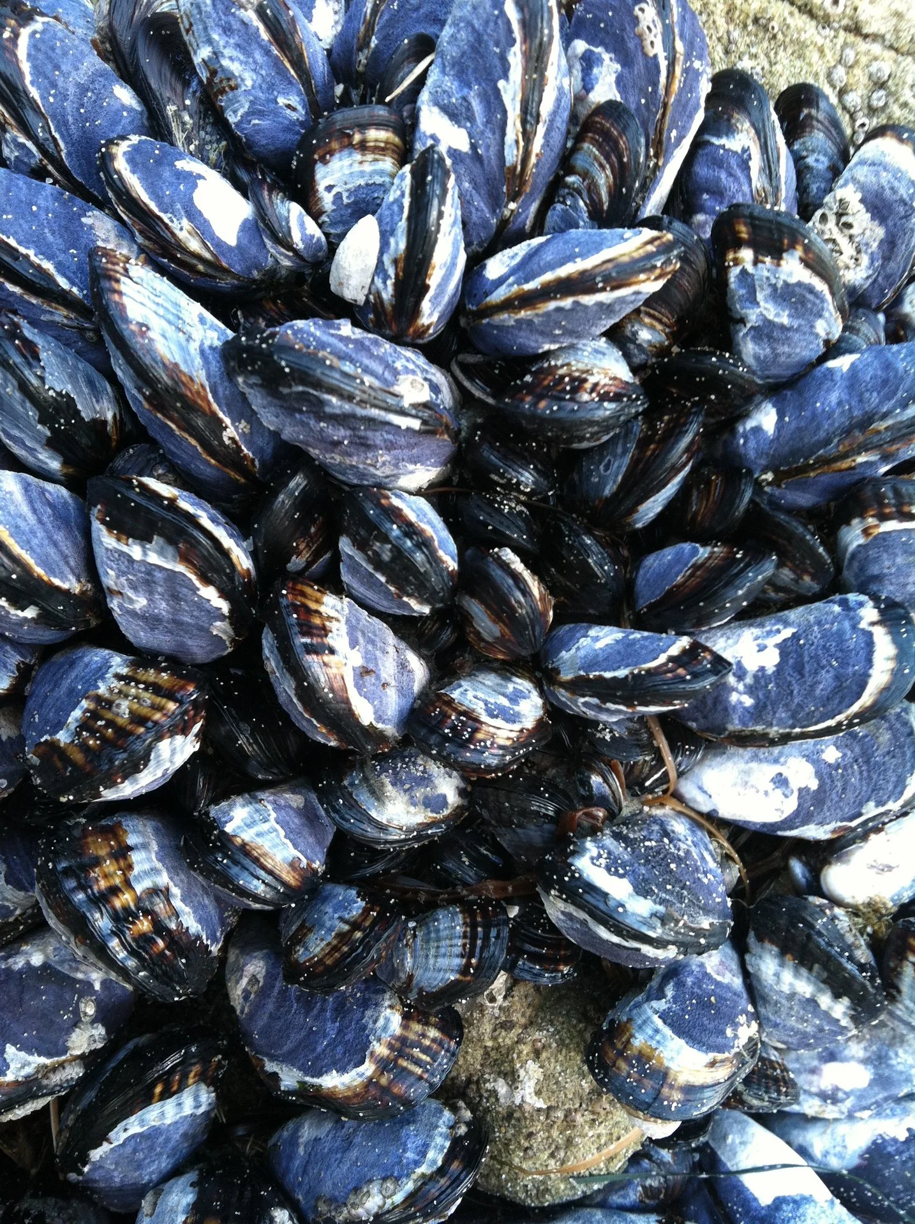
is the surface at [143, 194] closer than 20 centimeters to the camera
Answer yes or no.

No.

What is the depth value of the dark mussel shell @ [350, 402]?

27.3 centimeters.

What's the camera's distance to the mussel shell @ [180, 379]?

27.9 centimeters.

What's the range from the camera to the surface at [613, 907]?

30.2 centimeters.

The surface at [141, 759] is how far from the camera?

28.7 centimeters.

